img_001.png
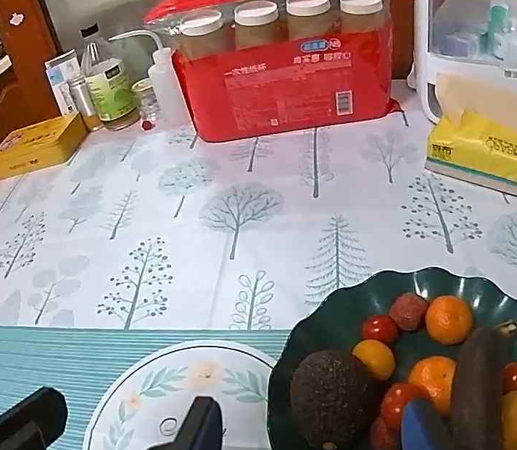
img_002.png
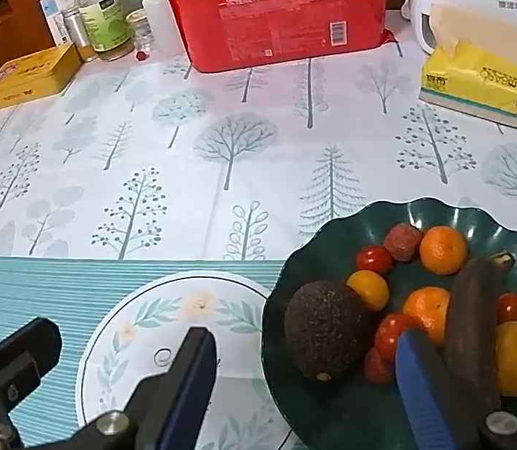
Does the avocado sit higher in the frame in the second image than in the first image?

yes

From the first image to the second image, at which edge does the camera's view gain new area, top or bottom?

bottom

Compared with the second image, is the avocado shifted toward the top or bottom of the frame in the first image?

bottom

